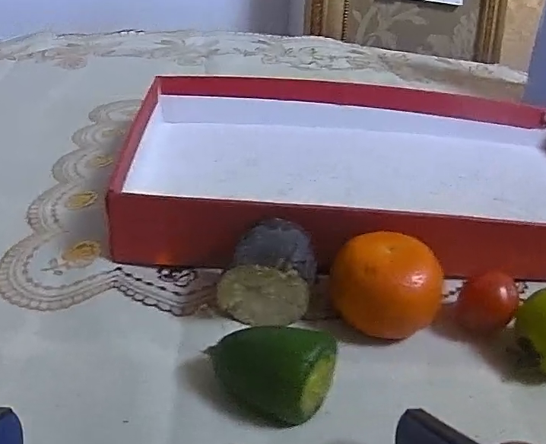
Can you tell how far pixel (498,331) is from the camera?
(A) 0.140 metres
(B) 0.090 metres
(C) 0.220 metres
C
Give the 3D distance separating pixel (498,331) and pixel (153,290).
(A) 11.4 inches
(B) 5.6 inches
B
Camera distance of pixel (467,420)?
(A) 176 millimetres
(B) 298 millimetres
A
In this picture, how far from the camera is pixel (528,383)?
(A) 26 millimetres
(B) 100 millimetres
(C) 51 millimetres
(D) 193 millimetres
D
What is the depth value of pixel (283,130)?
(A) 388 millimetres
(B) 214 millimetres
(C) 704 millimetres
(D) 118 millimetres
A
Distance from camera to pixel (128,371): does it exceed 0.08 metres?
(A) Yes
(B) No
A
